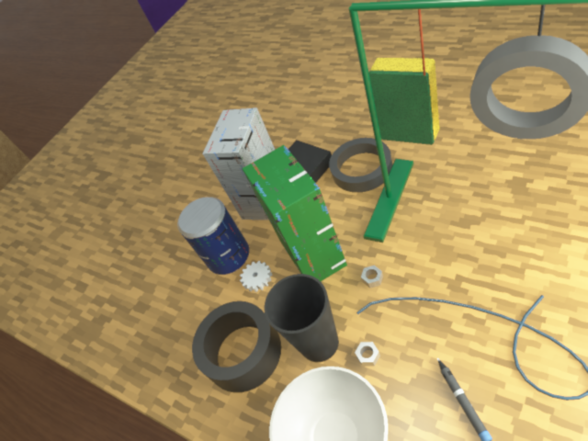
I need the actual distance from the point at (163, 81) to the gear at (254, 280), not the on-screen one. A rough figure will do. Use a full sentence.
As the crow flies, the point at (163, 81) to the gear at (254, 280) is 68 centimeters.
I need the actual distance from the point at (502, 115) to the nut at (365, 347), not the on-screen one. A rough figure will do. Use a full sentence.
As the crow flies, the point at (502, 115) to the nut at (365, 347) is 32 centimeters.
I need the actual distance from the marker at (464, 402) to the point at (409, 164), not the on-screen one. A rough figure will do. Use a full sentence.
As the crow flies, the marker at (464, 402) to the point at (409, 164) is 37 centimeters.
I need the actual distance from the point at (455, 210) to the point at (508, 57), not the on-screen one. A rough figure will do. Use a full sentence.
As the crow flies, the point at (455, 210) to the point at (508, 57) is 29 centimeters.
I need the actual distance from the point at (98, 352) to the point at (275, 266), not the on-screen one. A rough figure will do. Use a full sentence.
As the crow flies, the point at (98, 352) to the point at (275, 266) is 30 centimeters.
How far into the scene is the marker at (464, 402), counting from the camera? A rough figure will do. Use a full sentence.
Along the camera's viewing axis, the marker at (464, 402) is 52 centimeters out.
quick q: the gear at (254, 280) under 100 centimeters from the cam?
Yes
